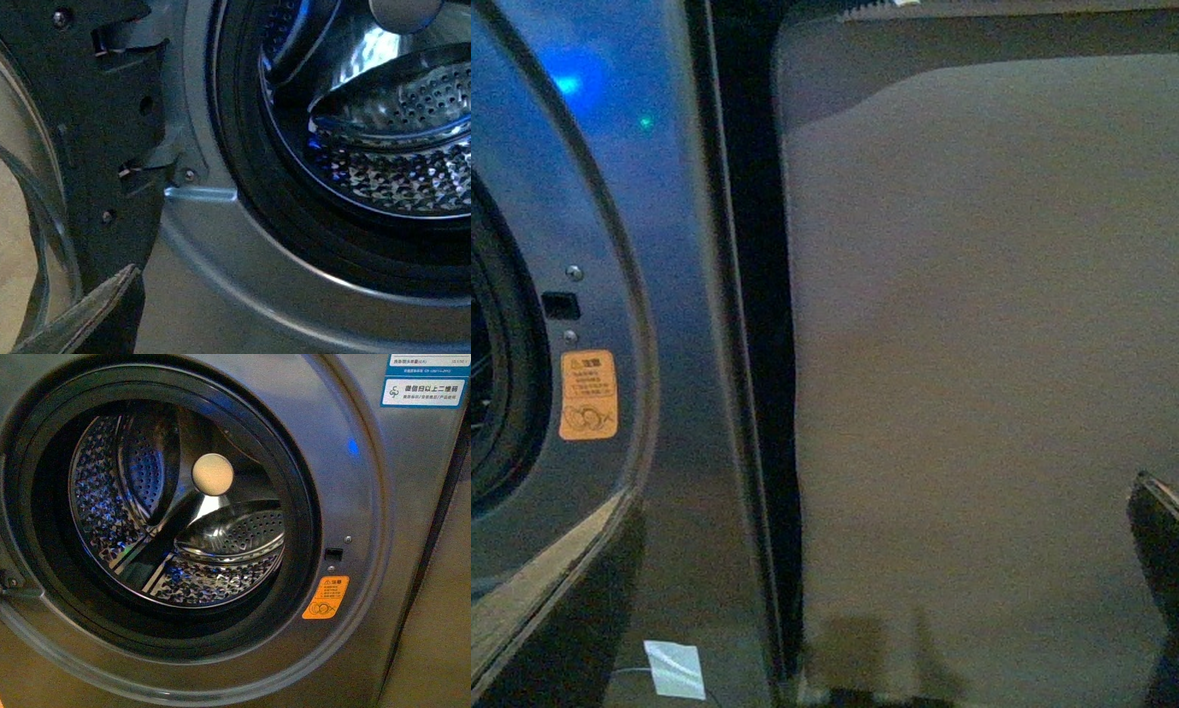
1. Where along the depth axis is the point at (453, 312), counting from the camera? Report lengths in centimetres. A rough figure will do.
41 cm
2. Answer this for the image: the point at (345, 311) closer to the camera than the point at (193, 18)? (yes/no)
No
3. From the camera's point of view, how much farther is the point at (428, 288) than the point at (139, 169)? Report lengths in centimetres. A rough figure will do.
7 cm
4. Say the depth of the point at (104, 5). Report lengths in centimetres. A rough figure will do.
26 cm
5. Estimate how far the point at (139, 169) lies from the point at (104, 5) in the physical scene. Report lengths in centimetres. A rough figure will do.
11 cm
